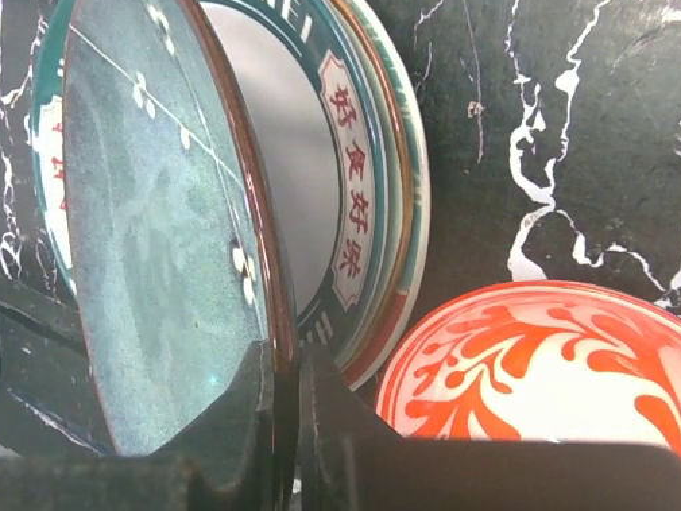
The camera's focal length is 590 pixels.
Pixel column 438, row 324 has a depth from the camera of 0.18 metres.
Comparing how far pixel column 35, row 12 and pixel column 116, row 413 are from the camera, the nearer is pixel column 116, row 413.
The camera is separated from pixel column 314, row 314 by 0.23 metres.
